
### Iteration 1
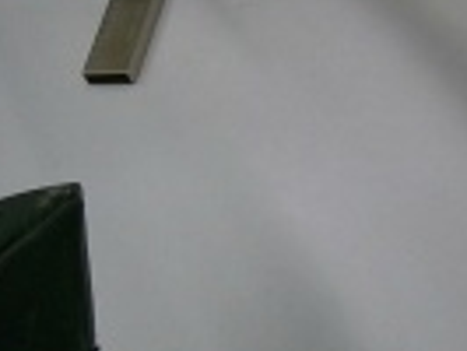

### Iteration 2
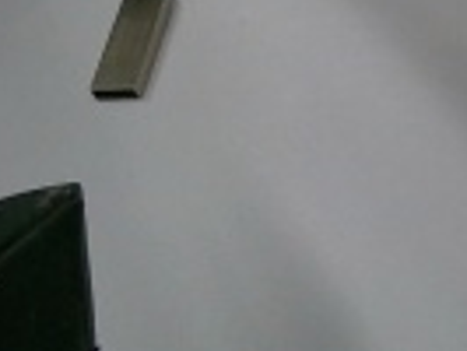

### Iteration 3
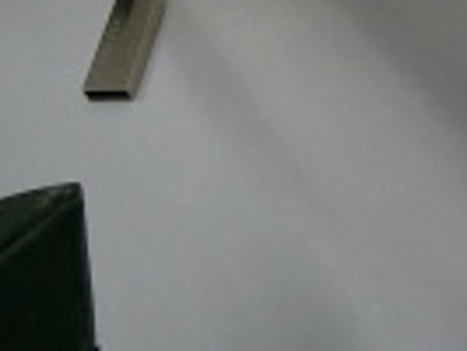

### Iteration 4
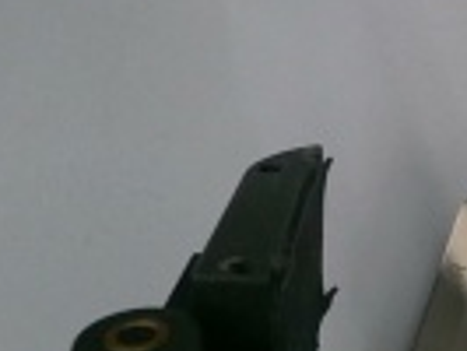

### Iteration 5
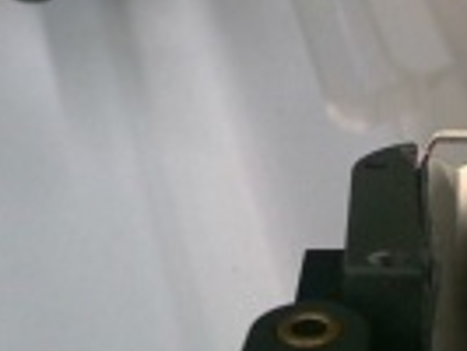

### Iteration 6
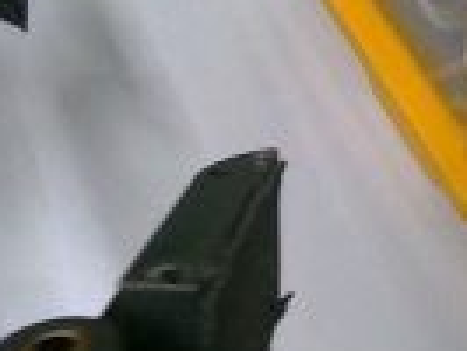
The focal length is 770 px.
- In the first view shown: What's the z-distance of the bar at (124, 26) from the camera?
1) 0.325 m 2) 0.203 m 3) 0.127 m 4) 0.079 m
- 2)
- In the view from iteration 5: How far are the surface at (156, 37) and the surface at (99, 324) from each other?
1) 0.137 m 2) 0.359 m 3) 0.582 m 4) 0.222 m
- 1)
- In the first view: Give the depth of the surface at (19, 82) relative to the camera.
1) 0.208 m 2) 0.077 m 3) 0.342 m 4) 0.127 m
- 1)
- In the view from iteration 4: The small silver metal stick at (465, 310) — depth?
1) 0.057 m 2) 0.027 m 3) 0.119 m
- 3)
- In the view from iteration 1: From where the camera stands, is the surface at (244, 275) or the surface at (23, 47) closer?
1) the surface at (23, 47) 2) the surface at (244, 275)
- 2)
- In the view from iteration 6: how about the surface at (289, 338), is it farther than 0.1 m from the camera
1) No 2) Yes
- 2)
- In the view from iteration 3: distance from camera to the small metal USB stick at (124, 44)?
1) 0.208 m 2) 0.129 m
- 1)
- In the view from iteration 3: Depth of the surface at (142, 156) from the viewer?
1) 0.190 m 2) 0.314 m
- 1)
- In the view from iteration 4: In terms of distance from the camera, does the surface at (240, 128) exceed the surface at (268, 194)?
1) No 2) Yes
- 2)
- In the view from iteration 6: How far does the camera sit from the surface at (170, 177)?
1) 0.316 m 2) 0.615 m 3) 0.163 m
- 1)
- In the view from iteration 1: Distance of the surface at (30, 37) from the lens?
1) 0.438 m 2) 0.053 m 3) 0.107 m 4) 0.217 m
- 4)
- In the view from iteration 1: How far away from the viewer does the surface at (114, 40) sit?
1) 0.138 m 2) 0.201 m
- 2)
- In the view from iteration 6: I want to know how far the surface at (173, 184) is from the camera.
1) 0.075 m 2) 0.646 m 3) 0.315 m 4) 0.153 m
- 3)
